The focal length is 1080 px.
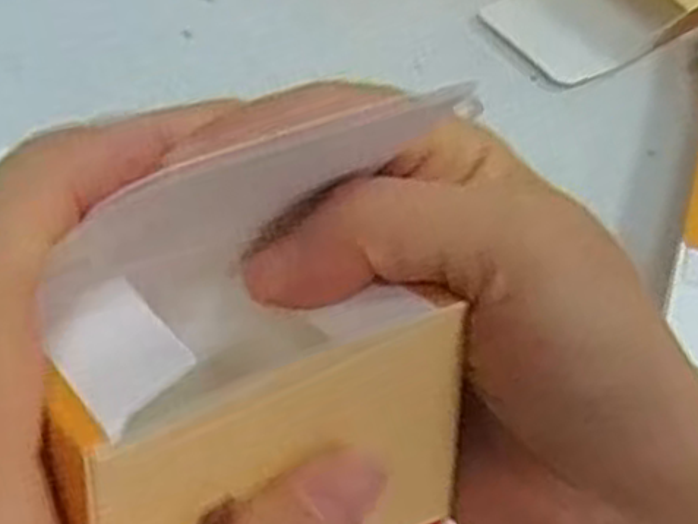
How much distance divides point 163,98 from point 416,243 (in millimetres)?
344

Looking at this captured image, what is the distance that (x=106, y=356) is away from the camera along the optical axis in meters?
0.160

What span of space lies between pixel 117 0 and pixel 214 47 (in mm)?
62

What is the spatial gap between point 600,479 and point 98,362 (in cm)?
9.3

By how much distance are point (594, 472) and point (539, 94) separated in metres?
0.345

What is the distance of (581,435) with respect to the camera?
19.2 cm

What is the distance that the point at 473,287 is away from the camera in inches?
7.26

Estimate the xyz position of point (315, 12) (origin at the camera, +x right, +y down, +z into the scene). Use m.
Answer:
(-0.016, -0.124, 0.551)

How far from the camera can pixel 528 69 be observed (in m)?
0.522

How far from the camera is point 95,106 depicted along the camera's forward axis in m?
0.510

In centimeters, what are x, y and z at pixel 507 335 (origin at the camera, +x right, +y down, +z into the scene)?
(2.7, 1.3, 18.4)

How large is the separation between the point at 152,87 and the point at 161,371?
0.376 m

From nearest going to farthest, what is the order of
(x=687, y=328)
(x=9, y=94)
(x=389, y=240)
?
1. (x=389, y=240)
2. (x=687, y=328)
3. (x=9, y=94)

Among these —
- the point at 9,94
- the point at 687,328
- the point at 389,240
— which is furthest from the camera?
the point at 9,94

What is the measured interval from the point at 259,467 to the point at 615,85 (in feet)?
1.272

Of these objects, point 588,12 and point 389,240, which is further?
point 588,12

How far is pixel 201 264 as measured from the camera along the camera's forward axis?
0.660 ft

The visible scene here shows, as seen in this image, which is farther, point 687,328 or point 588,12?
point 588,12

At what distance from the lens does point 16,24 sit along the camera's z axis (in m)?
0.549

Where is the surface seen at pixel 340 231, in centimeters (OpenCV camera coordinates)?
(-0.1, -0.5, 19.0)

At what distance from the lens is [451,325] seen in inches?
7.41

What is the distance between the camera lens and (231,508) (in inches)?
6.84

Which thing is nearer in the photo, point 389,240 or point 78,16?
point 389,240
